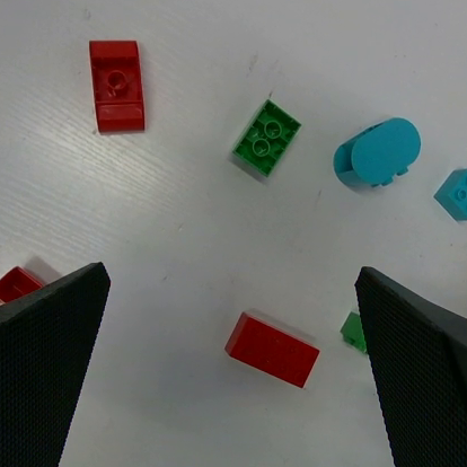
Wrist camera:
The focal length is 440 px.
- To the gripper's fingertips, which is closer: the red lego at pixel (257, 344) or the small green brick at pixel (353, 335)?
= red lego
- For a robot that picked up the small green brick at pixel (353, 335), which way would it carry it to reach the small teal brick at pixel (464, 194), left or right in the frame?
= right
- With respect to the picture, does the small green brick at pixel (353, 335) head down or up to reach the small teal brick at pixel (464, 194)?
= up
